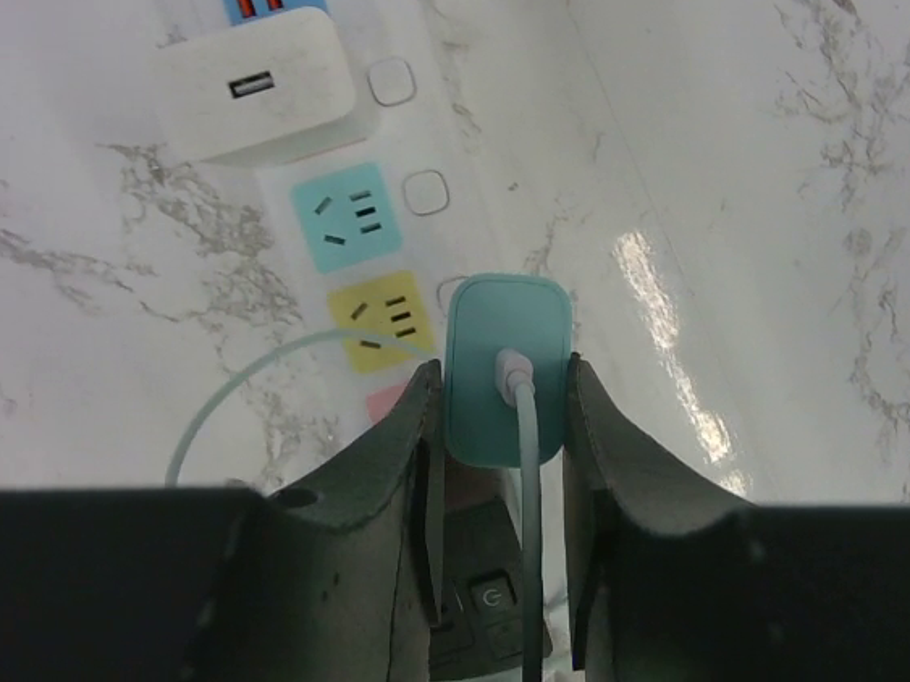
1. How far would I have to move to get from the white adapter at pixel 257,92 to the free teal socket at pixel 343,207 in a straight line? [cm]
6.5 cm or so.
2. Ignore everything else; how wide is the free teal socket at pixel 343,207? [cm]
I'd put it at 3.4 cm.
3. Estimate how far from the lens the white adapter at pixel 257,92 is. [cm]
It's roughly 17.6 cm from the lens.
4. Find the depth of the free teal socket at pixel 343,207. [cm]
Estimated at 23.6 cm.
